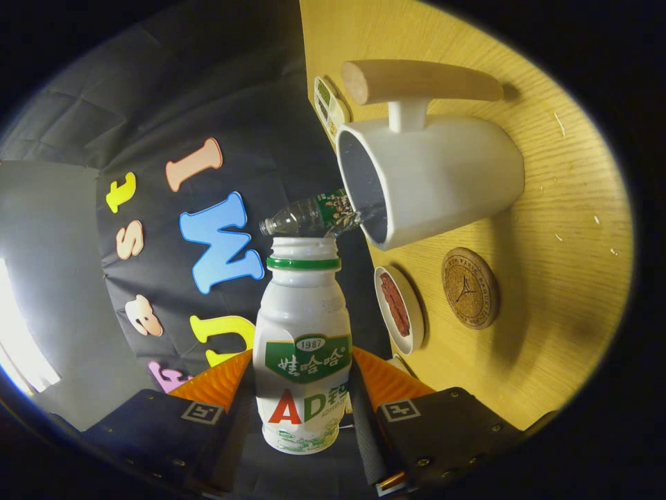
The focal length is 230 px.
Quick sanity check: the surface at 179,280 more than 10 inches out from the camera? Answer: Yes.
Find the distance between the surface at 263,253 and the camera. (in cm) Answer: About 71.3 centimeters.
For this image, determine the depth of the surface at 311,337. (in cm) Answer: About 9.5 centimeters.
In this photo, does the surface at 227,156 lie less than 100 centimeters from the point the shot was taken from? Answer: Yes.
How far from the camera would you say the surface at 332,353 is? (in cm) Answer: About 9.9 centimeters.
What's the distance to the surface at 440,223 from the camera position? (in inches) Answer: About 3.9 inches.
